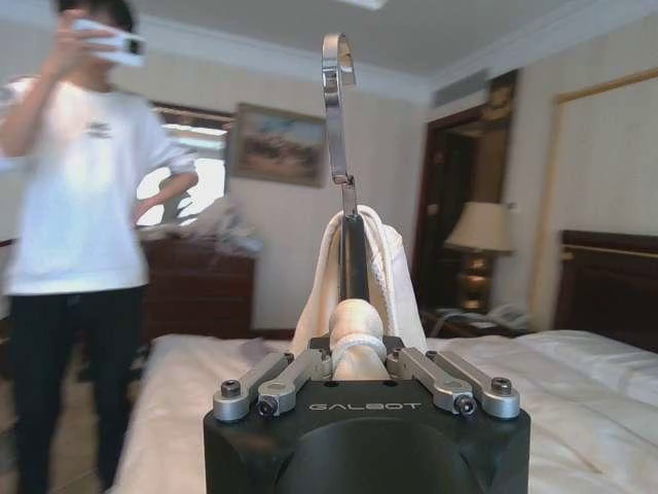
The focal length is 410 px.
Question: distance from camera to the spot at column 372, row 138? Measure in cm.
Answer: The spot at column 372, row 138 has a depth from the camera of 370.5 cm.

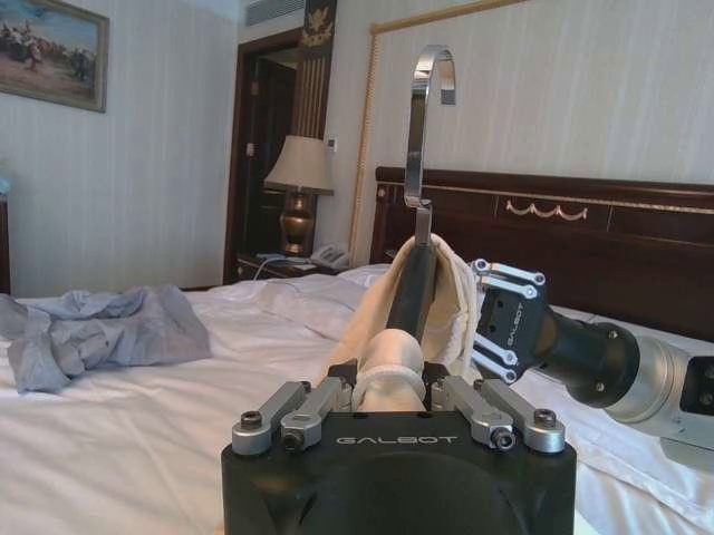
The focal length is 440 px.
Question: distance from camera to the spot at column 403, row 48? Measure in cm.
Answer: The spot at column 403, row 48 has a depth from the camera of 239.6 cm.

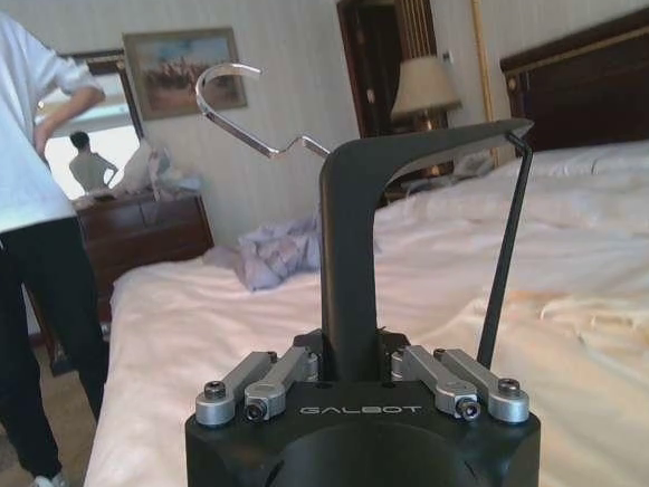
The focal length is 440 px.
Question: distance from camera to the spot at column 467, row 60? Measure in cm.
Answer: The spot at column 467, row 60 has a depth from the camera of 261.2 cm.

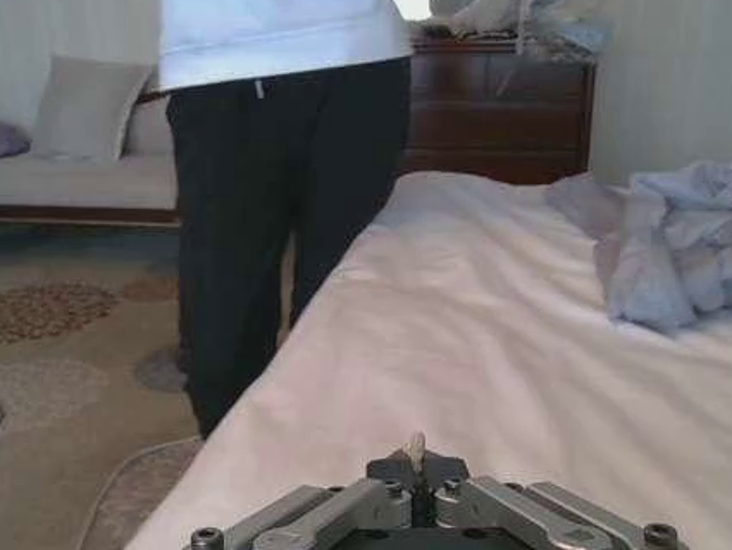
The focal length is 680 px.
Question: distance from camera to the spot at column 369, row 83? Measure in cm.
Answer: The spot at column 369, row 83 has a depth from the camera of 94.5 cm.

